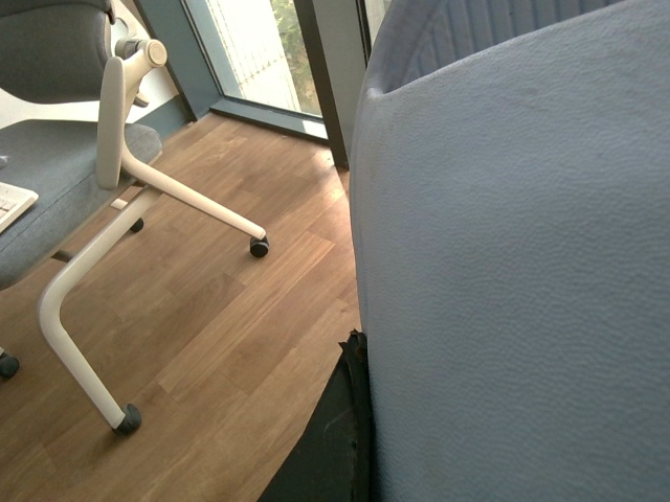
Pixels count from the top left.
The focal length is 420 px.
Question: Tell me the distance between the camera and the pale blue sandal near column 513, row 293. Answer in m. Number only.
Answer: 0.061

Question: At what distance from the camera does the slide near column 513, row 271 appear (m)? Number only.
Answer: 0.061

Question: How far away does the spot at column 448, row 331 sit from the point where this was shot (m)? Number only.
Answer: 0.066

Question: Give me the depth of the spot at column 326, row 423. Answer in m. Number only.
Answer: 0.066

